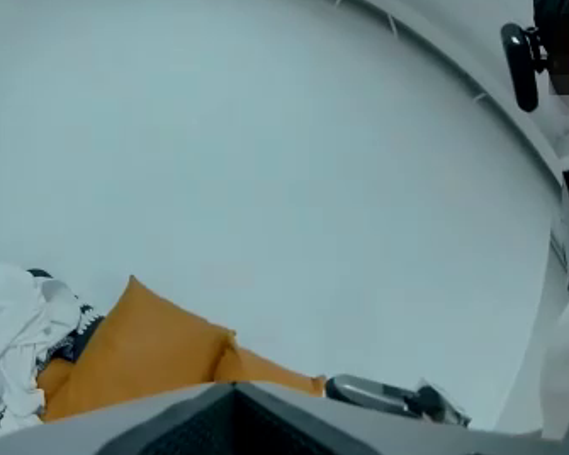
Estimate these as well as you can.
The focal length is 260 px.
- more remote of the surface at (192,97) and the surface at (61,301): the surface at (192,97)
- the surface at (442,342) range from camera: 0.911 metres
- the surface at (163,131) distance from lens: 0.785 metres
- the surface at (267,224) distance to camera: 0.807 metres
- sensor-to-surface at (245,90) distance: 0.907 metres
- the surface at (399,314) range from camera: 0.874 metres
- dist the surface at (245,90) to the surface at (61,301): 0.938 metres
